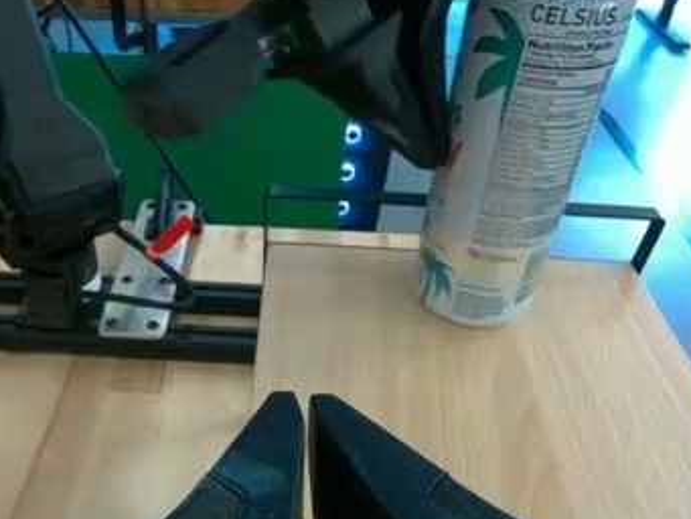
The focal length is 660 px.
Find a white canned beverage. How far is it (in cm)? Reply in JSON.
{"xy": [552, 5], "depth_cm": 21.8}
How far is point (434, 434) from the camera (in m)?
0.26
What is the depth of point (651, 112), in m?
3.03
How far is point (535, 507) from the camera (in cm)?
23.8
